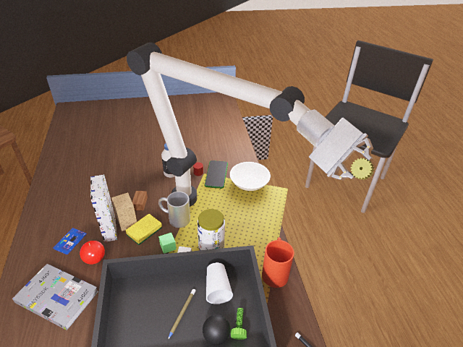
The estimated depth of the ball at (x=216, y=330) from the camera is 85.7 cm.
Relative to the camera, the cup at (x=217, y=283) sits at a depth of 94.3 cm.
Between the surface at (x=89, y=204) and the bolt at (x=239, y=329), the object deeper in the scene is the surface at (x=89, y=204).
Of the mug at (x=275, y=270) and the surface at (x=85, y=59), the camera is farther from the surface at (x=85, y=59).
